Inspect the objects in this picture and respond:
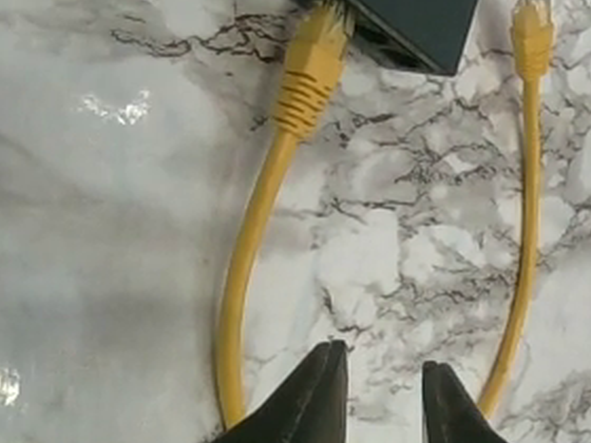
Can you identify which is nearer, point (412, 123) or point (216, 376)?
point (216, 376)

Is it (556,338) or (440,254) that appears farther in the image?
(556,338)

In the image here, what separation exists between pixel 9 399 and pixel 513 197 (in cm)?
21.8

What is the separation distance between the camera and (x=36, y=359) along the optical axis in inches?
7.25

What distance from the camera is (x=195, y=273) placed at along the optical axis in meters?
0.21

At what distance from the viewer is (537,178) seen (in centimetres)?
33.2

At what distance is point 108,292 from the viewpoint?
19.5cm

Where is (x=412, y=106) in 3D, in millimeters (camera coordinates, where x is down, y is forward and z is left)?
(-37, 269, -38)

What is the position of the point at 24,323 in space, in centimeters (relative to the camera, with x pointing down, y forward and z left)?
(2.2, 18.1, 5.6)

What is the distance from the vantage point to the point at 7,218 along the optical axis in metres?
0.17

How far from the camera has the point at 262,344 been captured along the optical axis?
9.30 inches

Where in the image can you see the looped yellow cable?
[526, 142]

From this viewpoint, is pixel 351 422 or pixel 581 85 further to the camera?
pixel 581 85

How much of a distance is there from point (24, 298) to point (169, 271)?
37 mm

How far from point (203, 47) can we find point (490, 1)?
0.13 meters

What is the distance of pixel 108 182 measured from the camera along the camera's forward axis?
0.19m

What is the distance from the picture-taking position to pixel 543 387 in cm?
39.4

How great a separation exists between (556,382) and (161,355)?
0.26 metres
